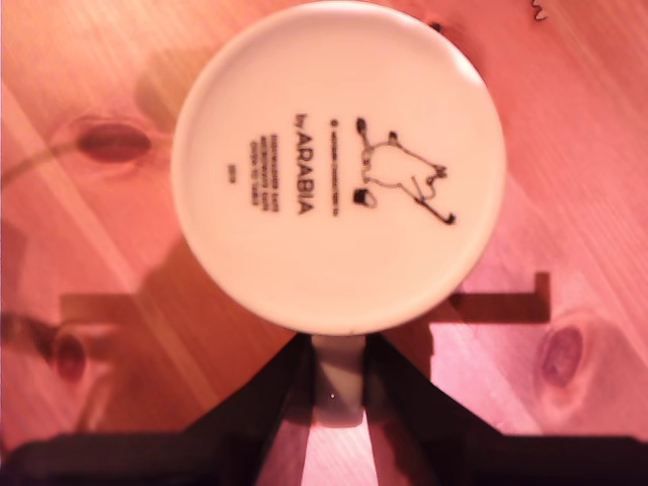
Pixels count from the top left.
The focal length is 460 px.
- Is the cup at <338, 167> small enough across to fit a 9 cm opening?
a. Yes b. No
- a.
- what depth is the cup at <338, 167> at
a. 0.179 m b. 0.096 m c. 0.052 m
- b.
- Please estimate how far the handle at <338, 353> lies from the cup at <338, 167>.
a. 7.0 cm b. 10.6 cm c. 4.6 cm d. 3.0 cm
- c.
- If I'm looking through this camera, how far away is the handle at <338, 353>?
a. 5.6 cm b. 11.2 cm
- b.
